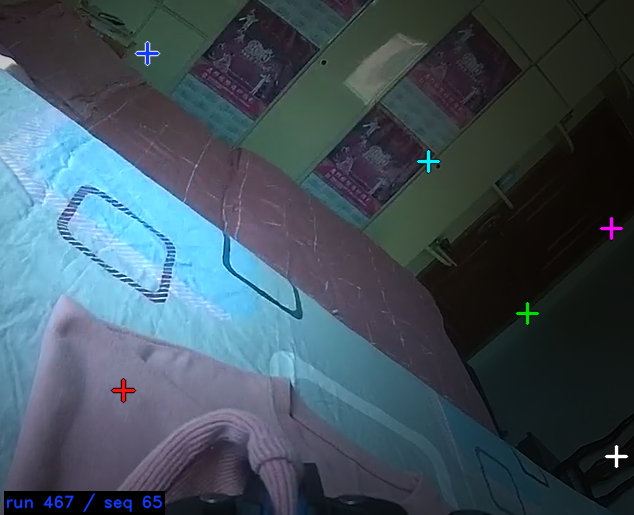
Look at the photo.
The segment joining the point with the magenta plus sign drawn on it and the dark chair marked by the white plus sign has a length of 1.59 m.
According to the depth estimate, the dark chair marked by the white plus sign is 2.40 m from the camera.
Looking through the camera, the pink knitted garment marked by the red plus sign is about 0.29 m away.
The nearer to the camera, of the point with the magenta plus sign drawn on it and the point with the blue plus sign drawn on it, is the point with the blue plus sign drawn on it.
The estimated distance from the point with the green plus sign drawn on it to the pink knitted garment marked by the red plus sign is 3.69 m.
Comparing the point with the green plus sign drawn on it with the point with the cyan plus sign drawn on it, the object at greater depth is the point with the green plus sign drawn on it.
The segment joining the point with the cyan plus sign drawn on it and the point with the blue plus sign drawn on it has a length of 1.40 m.
